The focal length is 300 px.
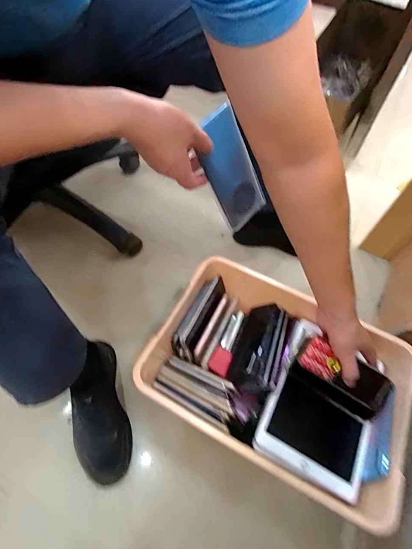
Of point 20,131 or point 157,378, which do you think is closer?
point 20,131

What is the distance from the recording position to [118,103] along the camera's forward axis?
11.11 inches

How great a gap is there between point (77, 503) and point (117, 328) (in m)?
0.359

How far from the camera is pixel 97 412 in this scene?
0.552m

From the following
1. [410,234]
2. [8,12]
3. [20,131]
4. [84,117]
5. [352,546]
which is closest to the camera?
[20,131]

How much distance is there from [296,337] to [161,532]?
1.345 feet

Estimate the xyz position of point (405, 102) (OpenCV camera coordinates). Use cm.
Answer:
(97.9, -84.5, 147.1)

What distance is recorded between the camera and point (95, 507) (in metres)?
0.536

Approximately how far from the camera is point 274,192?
1.142 feet

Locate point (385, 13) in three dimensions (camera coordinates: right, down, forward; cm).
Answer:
(52.6, -76.8, 88.2)

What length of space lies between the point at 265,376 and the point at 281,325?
10.8cm

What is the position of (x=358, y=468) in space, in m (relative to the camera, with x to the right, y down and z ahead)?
(0.235, 0.300, 0.466)

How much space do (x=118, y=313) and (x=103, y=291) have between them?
7.7 centimetres

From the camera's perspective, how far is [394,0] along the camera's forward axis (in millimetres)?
853

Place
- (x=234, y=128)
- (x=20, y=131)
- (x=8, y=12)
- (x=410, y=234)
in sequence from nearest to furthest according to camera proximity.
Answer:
(x=20, y=131) → (x=8, y=12) → (x=234, y=128) → (x=410, y=234)

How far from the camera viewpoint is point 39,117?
0.805ft

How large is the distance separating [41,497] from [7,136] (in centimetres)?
61.8

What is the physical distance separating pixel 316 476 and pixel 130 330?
514mm

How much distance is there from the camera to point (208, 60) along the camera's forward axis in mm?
496

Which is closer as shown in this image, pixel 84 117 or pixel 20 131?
pixel 20 131

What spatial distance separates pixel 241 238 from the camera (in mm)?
852

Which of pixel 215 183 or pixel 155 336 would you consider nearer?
pixel 215 183

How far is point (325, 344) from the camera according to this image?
479 millimetres
